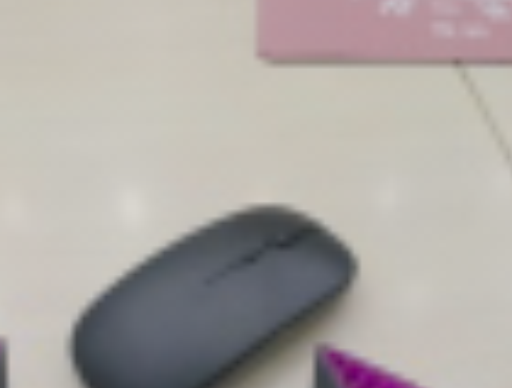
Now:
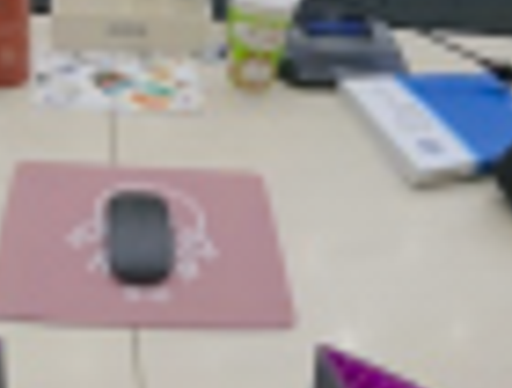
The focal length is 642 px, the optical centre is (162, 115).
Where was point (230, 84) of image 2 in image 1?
out of view
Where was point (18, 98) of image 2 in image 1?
out of view
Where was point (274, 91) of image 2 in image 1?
out of view
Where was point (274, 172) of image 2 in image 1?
out of view
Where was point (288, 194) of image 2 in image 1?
out of view
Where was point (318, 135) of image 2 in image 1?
out of view
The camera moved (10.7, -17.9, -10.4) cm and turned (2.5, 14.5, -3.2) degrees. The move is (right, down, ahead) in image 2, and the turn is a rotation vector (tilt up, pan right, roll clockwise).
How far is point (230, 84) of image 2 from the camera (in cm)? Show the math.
Match in image 1: out of view, so can't triangulate
Depth ~ 84.1 cm
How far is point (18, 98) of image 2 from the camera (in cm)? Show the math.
Match in image 1: out of view, so can't triangulate
Depth ~ 76.9 cm
